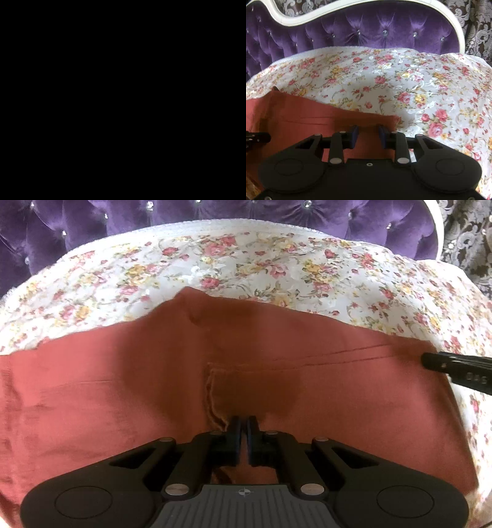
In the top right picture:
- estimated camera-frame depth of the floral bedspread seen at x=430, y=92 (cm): 20.8
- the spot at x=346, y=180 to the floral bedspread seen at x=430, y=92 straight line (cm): 21.9
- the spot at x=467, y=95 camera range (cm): 19.2
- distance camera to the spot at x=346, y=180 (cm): 4.2
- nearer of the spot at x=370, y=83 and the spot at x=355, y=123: spot at x=355, y=123
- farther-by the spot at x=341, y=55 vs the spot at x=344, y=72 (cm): 5.6
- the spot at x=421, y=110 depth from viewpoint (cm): 18.3
